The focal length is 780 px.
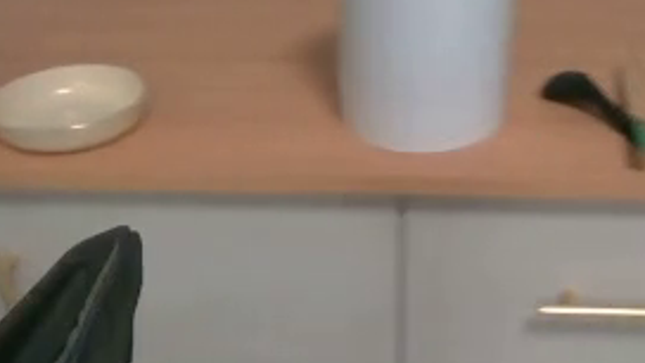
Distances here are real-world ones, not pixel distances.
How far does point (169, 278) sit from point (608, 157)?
386 millimetres

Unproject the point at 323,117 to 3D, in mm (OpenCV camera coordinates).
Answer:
(3, -54, 687)

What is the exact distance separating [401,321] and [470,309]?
63mm

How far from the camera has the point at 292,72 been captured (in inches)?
30.69

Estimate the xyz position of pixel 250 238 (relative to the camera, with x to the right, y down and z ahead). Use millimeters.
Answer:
(-59, 49, 659)

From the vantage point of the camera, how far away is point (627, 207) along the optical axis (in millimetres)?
595

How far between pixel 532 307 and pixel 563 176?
13.8cm

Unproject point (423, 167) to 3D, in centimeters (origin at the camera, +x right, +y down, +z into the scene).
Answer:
(7.9, -1.0, 60.2)

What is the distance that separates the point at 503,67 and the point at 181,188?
273 mm

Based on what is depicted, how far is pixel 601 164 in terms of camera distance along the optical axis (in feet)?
1.969

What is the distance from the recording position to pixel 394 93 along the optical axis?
59.9 cm

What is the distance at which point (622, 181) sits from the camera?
1.911ft

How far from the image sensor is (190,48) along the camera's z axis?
2.795 ft

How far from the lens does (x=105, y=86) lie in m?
0.734

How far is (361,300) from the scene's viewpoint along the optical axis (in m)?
0.680

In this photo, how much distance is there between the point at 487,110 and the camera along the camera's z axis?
24.67 inches

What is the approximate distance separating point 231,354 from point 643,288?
0.382 metres

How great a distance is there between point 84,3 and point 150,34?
0.548 feet
